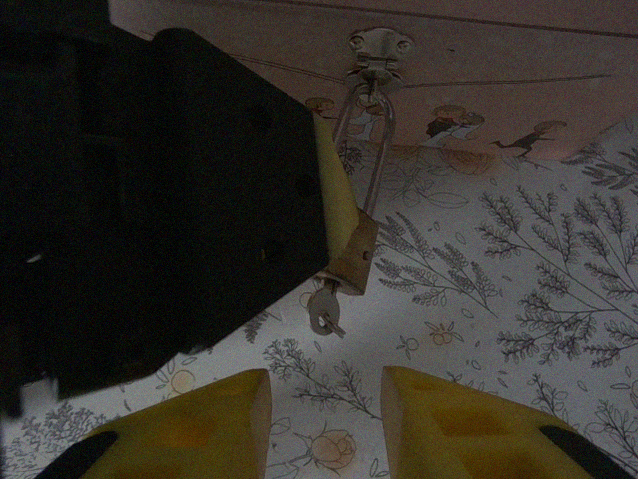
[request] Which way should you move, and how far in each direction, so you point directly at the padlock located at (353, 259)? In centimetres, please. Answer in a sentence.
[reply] Go 0.9 cm right and 1.4 cm up.
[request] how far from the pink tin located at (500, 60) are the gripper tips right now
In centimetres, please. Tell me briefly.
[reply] Close to 12.4 cm.
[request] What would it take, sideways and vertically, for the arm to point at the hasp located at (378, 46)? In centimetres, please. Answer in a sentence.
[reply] Move the gripper 1.9 cm right and 7.5 cm up.
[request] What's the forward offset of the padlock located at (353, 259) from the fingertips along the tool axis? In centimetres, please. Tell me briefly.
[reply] 3.9 cm along the approach axis.
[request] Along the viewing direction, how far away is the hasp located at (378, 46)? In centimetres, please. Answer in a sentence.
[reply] I'd estimate 13.4 cm.
